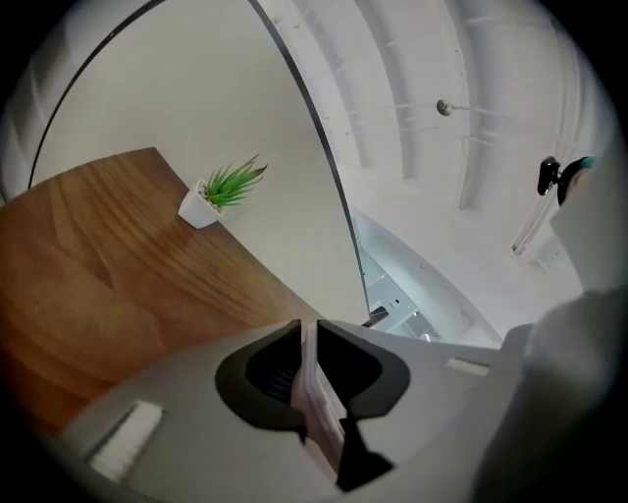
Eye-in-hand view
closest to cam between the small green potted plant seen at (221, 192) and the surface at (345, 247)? The small green potted plant seen at (221, 192)
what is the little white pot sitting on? the white pot is sitting on the brown wooden surface, near its edge.
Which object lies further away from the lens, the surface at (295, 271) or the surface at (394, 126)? The surface at (394, 126)
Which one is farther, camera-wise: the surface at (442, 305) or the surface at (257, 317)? The surface at (442, 305)
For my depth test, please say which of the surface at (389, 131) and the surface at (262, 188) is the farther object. The surface at (389, 131)
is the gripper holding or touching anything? a thin, pale pinkish object
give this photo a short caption wrist view of a tabletop under a white ceiling
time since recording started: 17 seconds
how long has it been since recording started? it's been 17 seconds since recording started.
